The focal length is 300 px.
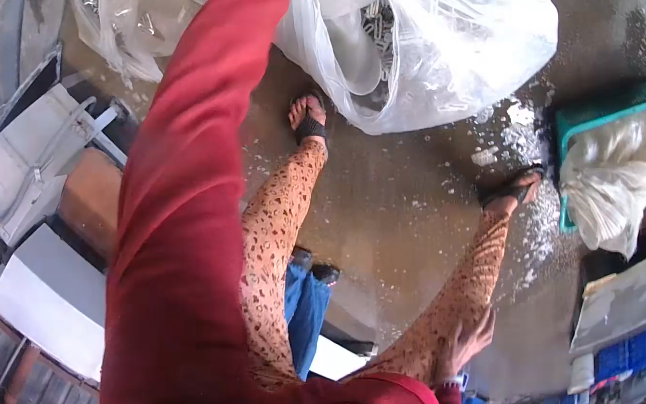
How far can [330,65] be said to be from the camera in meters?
0.480

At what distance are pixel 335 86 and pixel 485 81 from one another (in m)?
0.313

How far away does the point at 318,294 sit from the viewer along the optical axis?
127.3 cm

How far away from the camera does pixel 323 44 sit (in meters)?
0.449

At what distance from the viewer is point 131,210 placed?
0.142 m

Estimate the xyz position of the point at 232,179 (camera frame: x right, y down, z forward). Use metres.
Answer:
(-0.054, -0.013, 0.170)

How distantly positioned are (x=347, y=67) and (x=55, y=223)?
1338 millimetres

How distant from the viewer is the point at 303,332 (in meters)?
1.098

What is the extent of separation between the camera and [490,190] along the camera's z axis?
0.780 meters

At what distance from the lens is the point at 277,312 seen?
0.472 meters

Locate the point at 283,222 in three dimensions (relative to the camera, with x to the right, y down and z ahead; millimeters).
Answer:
(-68, 35, 510)

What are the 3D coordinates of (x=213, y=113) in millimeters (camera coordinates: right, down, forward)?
(-74, -61, 186)

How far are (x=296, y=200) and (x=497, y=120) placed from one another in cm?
52.9

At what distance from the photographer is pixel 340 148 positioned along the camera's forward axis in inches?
32.61

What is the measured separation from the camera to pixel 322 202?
3.382 feet
